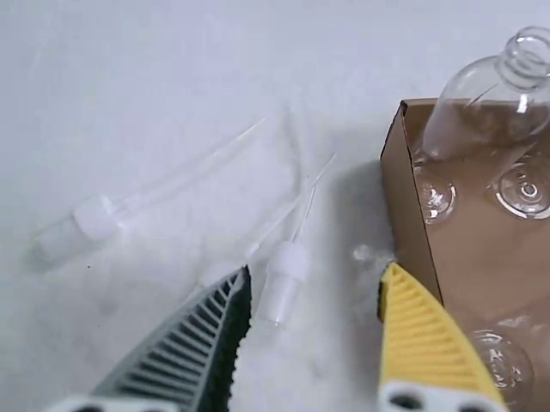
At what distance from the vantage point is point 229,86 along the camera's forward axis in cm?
26.5

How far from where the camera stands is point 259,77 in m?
0.268

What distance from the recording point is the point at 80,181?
0.231 m

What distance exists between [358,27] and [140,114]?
6.73 inches

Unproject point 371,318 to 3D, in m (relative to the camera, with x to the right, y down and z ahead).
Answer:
(0.049, 0.055, 0.195)

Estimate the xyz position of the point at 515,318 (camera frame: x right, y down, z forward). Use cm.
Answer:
(12.0, 5.5, 19.4)

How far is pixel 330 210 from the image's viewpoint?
0.729 feet

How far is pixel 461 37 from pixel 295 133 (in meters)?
0.151

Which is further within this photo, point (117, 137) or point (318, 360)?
point (117, 137)

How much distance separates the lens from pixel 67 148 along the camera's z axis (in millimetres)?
241

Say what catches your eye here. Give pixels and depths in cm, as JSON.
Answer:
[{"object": "cardboard box", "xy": [403, 207], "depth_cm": 19.7}]

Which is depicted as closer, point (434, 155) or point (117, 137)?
point (434, 155)

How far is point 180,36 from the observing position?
11.30 inches

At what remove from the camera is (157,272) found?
20.6cm

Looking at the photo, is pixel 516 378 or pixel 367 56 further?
pixel 367 56

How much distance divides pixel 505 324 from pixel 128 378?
0.184m

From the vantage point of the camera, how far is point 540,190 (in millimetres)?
224

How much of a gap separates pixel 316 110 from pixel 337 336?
14.3 cm
